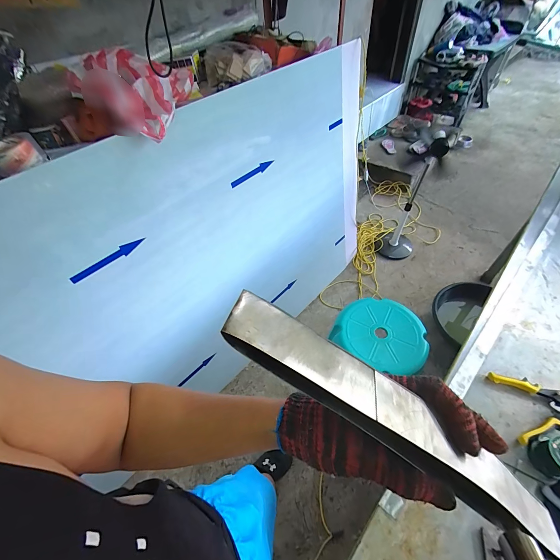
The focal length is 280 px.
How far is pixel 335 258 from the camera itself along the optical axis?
70.72 inches

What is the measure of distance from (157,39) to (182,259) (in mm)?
702

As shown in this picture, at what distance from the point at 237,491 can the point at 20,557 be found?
0.50 metres

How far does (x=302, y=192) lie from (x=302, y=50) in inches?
23.45

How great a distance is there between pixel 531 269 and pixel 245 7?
1473mm

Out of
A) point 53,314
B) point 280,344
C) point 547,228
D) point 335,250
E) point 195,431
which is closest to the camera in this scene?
point 280,344

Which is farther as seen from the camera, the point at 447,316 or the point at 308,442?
the point at 447,316

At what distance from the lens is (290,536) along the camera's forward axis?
1.12m

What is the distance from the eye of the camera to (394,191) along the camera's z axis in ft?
8.26

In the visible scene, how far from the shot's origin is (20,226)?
676mm

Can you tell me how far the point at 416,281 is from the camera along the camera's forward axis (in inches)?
74.32

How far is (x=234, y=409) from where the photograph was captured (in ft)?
0.94

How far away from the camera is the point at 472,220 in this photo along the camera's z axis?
2.19 meters

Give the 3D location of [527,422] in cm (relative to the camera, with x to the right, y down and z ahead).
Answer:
(57.8, 33.2, 65.8)

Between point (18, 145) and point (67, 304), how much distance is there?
0.40 m

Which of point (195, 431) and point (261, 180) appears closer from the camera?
point (195, 431)

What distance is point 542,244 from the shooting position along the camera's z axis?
3.287 feet

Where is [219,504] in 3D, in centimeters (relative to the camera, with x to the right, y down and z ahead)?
(-10.3, 38.4, 48.3)

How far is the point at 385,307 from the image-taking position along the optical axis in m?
0.93

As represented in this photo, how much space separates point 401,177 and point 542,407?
2202mm

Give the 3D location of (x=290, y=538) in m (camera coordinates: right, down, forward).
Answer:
(0.042, 1.028, 1.121)

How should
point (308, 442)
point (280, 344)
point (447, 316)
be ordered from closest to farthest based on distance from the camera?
point (280, 344)
point (308, 442)
point (447, 316)

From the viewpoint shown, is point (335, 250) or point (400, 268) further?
point (400, 268)
